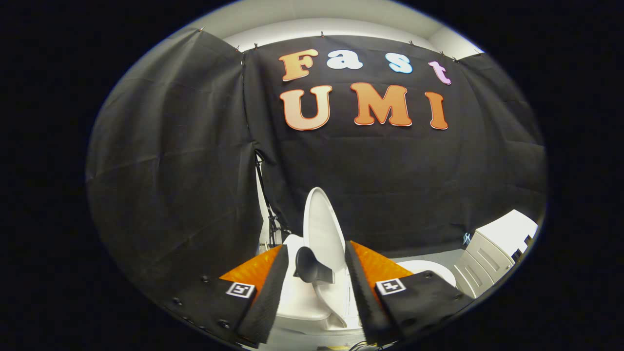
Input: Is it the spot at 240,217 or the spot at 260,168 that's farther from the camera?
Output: spot at 260,168
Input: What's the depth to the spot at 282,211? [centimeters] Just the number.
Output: 130.8
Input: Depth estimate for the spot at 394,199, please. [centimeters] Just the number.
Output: 101.1
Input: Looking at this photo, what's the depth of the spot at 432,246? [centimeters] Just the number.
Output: 109.3
